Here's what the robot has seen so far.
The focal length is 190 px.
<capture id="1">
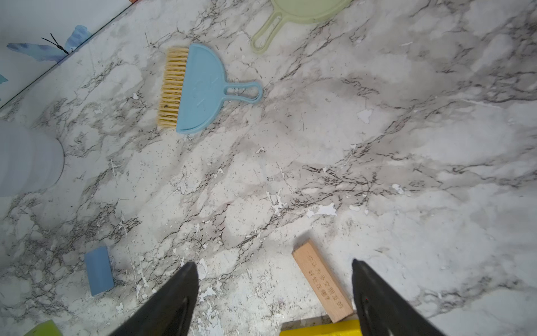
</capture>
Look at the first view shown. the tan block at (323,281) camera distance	0.20 metres
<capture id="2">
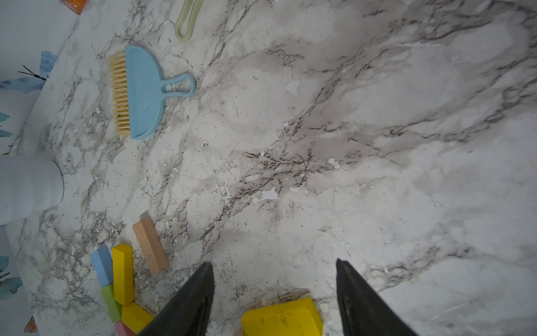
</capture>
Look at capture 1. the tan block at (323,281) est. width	0.03 metres
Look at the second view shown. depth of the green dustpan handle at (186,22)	0.23 metres
